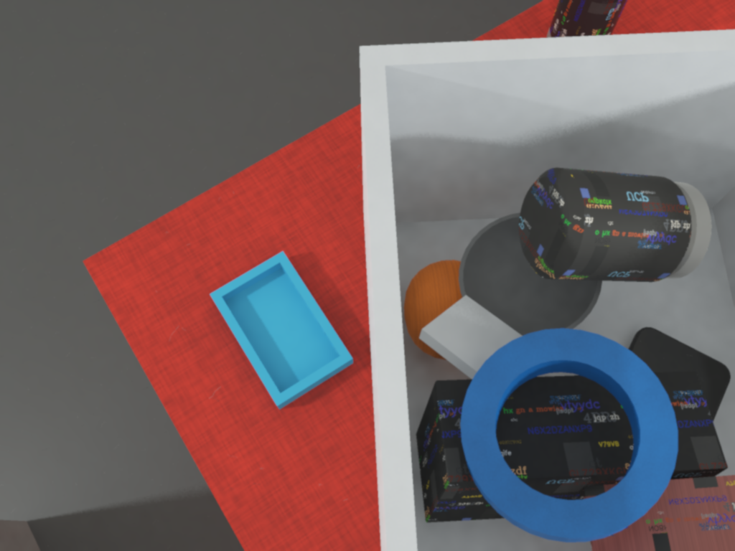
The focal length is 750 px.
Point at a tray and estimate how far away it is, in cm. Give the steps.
Position in the image: (281, 329)
Edge pixels: (248, 271), (316, 385)
Apparent size = √((316 - 248)² + (385 - 271)²) = 133 px
Actual size ≈ 10.5 cm
Distance = focal length · actual size / apparent size = 750 · 10.5 / 133 = 59.2 cm
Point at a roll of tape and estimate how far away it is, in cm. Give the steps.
Position in the image: (610, 374)
Edge pixels: (507, 343), (629, 525)
Apparent size = √((629 - 507)² + (525 - 343)²) = 219 px
Actual size ≈ 11.3 cm
Distance = focal length · actual size / apparent size = 750 · 11.3 / 219 = 38.7 cm
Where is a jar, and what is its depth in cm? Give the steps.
Position in the image: (613, 227)
Edge pixels: (519, 221), (711, 233)
Apparent size = √((711 - 519)² + (233 - 221)²) = 192 px
Actual size ≈ 11.4 cm
Distance = focal length · actual size / apparent size = 750 · 11.4 / 192 = 44.5 cm
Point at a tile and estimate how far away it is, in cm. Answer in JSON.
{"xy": [467, 335], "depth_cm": 47.0}
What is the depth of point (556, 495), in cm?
46.3
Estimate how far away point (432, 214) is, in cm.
60.0
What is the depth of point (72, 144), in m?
1.39
